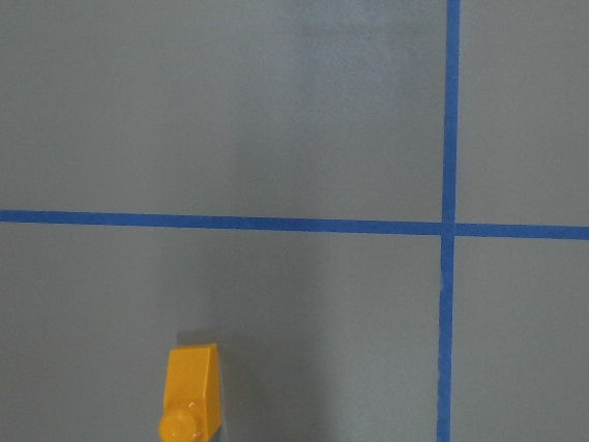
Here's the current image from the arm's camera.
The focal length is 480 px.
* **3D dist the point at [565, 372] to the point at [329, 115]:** 26.1 centimetres
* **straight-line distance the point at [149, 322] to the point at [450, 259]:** 23.9 centimetres
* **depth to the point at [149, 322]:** 37.9 centimetres
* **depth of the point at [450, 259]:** 35.8 centimetres
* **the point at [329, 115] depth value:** 37.5 centimetres
